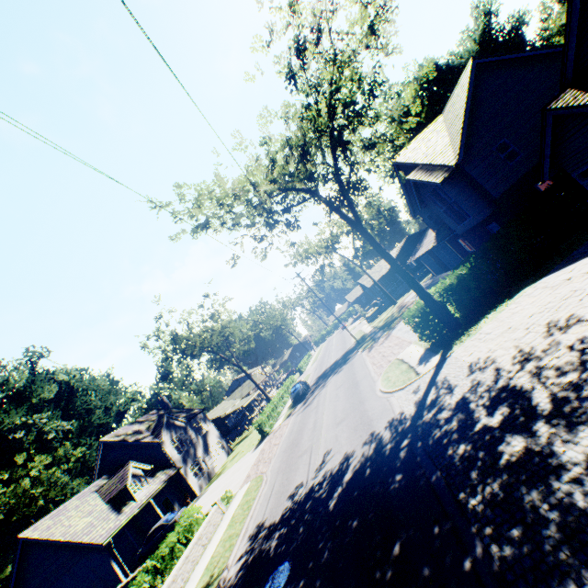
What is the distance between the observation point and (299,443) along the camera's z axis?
62.4ft

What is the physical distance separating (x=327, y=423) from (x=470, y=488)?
501 inches

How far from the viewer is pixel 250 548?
11.7 meters

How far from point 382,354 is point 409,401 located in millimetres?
10695

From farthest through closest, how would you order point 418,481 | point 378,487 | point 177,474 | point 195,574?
point 177,474 > point 195,574 > point 378,487 > point 418,481

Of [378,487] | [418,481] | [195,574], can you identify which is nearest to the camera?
[418,481]

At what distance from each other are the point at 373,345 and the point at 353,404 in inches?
466

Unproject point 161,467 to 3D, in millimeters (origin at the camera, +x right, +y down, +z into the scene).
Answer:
(-14034, 18307, 31078)

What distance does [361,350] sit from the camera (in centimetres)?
3106

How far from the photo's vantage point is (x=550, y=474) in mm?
5258

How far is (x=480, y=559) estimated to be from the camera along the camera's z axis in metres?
4.96

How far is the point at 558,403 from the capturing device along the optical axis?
6.52 metres

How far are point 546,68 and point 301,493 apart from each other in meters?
28.6

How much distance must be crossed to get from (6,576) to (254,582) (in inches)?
3641

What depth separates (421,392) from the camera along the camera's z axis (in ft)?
39.3

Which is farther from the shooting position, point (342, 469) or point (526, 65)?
point (526, 65)

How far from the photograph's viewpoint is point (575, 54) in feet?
33.5

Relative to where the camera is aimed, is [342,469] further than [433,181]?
No

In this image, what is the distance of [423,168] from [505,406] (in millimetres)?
19031

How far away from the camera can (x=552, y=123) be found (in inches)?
437

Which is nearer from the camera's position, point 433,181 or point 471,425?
point 471,425

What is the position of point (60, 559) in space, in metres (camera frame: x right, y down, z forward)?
(-17.21, 19.58, 21.64)

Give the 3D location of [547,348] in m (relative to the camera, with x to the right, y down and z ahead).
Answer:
(7.29, 1.57, 8.47)
